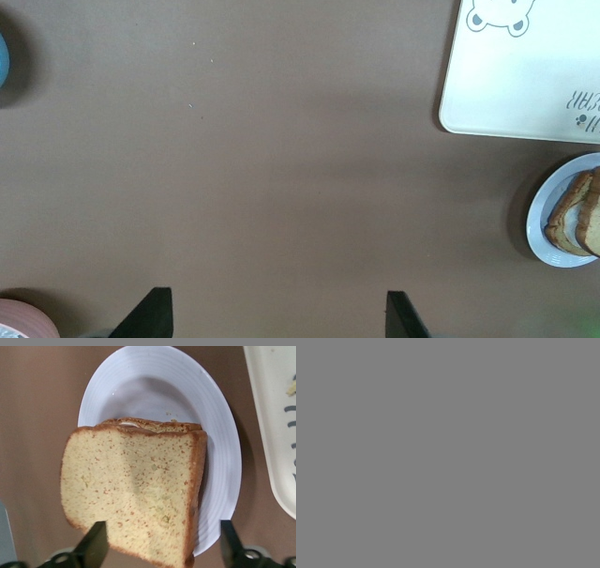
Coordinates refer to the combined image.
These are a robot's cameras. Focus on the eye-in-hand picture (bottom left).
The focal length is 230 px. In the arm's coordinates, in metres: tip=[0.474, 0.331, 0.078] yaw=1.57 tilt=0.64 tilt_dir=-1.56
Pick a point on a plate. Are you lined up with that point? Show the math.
Plate: pixel (183, 393)
Spot straight below the gripper: (180, 516)
Offset right in the picture ≈ -0.018 m
Offset up in the picture ≈ 0.097 m
Picture right, in the arm's axes = (cos(yaw), sin(yaw)) = (cos(1.57), sin(1.57)) = (0.001, 1.000)
Picture up, in the arm's axes = (-sin(yaw), cos(yaw)) = (-1.000, 0.001)
Move = offset right · picture right + offset up · picture up = -0.018 · (0.001, 1.000) + 0.097 · (-1.000, 0.001) = (-0.097, -0.018) m
Goal = tip + move = (0.474, 0.331) + (-0.097, -0.018) = (0.377, 0.313) m
Length of the move = √((-0.097)² + (-0.018)²) = 0.099 m
Lined up (within 0.02 m)? 0.099 ≥ 0.02, so no
